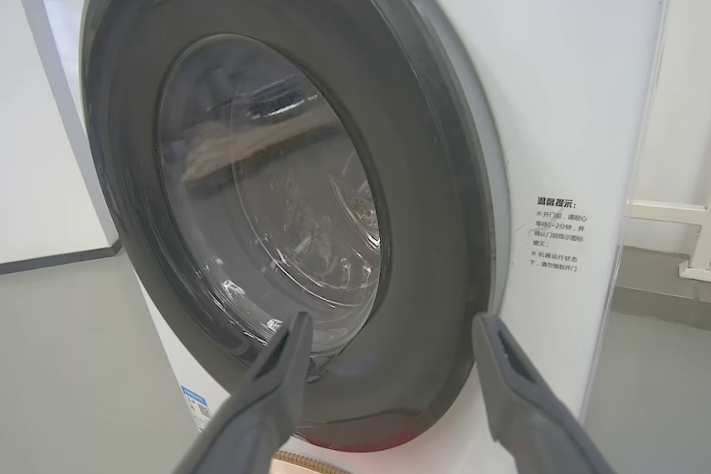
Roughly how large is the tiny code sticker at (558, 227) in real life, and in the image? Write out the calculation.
Physical size ~ 4.5 cm
Endpoints: (554, 271), (562, 198)
Size in the image = sqrt((562 - 554)**2 + (271 - 198)**2) = 73 px
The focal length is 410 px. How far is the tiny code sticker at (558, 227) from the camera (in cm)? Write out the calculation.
Distance = focal length * physical size / size in the image = 410 * 4.5 / 73 = 25.3 cm
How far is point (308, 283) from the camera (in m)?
0.413
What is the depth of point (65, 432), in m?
0.706
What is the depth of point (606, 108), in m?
0.199
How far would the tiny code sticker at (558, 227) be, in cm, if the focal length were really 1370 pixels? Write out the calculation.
Distance = focal length * physical size / size in the image = 1370 * 4.5 / 73 = 84.5 cm
